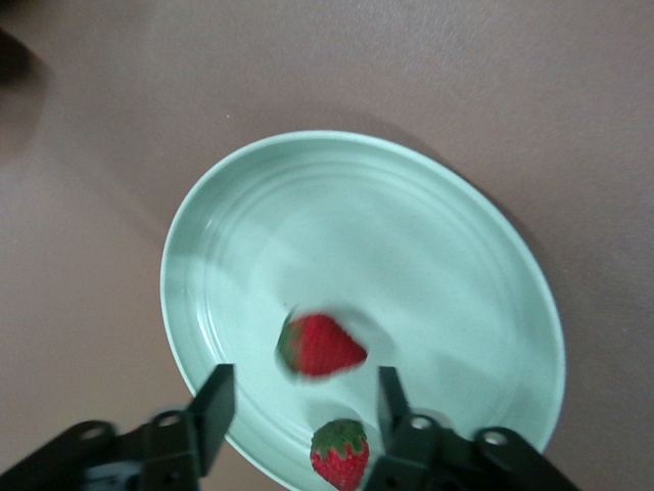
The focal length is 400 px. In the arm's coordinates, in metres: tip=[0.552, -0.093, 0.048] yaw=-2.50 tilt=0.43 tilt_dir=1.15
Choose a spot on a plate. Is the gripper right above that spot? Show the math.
Plate: pixel (351, 225)
Going straight down, the gripper lands at: (333, 359)
Gap right in the picture ≈ 0.004 m
Gap up in the picture ≈ 0.063 m
Picture right, in the arm's axes = (cos(yaw), sin(yaw)) = (cos(-2.50), sin(-2.50)) = (-0.801, -0.598)
Picture up, in the arm's axes = (-sin(yaw), cos(yaw)) = (0.598, -0.801)
Move = gap right × picture right + gap up × picture up = 0.004 × (-0.801, -0.598) + 0.063 × (0.598, -0.801) = (0.034, -0.053) m
Target = tip + move = (0.552, -0.093) + (0.034, -0.053) = (0.586, -0.146) m
Distance to move = √(0.034² + (-0.053)²) = 0.063 m
Lined up (within 0.02 m)? 0.063 ≥ 0.02, so no
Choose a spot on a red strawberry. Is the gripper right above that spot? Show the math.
Red strawberry: pixel (339, 445)
Going straight down, the gripper lands at: (333, 359)
Gap right in the picture ≈ 0.002 m
Gap up in the picture ≈ -0.050 m
Picture right, in the arm's axes = (cos(yaw), sin(yaw)) = (cos(-2.50), sin(-2.50)) = (-0.801, -0.598)
Picture up, in the arm's axes = (-sin(yaw), cos(yaw)) = (0.598, -0.801)
Move = gap right × picture right + gap up × picture up = 0.002 × (-0.801, -0.598) + (-0.050) × (0.598, -0.801) = (-0.032, 0.039) m
Target = tip + move = (0.552, -0.093) + (-0.032, 0.039) = (0.520, -0.054) m
Distance to move = √((-0.032)² + 0.039²) = 0.050 m
Lined up (within 0.02 m)? 0.050 ≥ 0.02, so no
